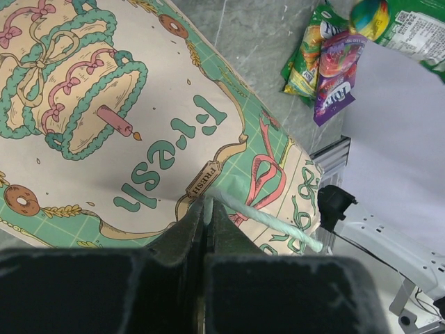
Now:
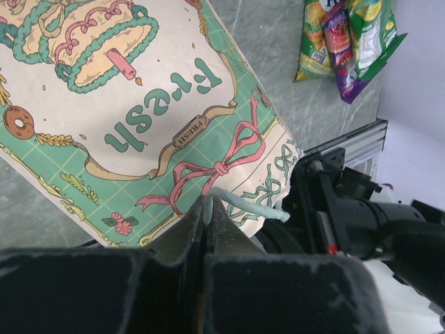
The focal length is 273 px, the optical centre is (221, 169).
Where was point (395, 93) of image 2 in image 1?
[357, 113]
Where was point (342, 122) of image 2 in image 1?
[311, 142]
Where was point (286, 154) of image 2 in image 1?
moved
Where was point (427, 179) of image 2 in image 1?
[387, 192]
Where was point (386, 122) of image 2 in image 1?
[349, 139]
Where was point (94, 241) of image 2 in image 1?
hidden
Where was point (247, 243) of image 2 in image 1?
on the gripper
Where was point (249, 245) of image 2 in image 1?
on the gripper
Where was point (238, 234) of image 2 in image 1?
on the gripper
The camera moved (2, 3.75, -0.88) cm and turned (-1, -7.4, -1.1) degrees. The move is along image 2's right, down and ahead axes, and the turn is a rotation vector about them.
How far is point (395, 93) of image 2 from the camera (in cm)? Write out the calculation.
In image 1: (357, 113)
Lens distortion: small
Corrected for the turn = (357, 113) rotated by (1, 7.4, 1.1) degrees = (406, 107)
Shift in y = 107 - 93 = 14 px
Pixels from centre = 107 - 169 = -62 px
Depth = (focal length * move down - pixels from centre * move ahead) / shift = (273 * 3.75 - (-62) * (-0.88)) / 14 = (1023.75 - 54.56) / 14 = 969.19 / 14 = 69.2 cm
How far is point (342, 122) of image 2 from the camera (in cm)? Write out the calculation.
In image 1: (311, 142)
Lens distortion: small
Corrected for the turn = (311, 142) rotated by (1, 7.4, 1.1) degrees = (353, 138)
Shift in y = 138 - 122 = 16 px
Pixels from centre = 138 - 169 = -31 px
Depth = (focal length * move down - pixels from centre * move ahead) / shift = (273 * 3.75 - (-31) * (-0.88)) / 16 = (1023.75 - 27.28) / 16 = 996.47 / 16 = 62.3 cm
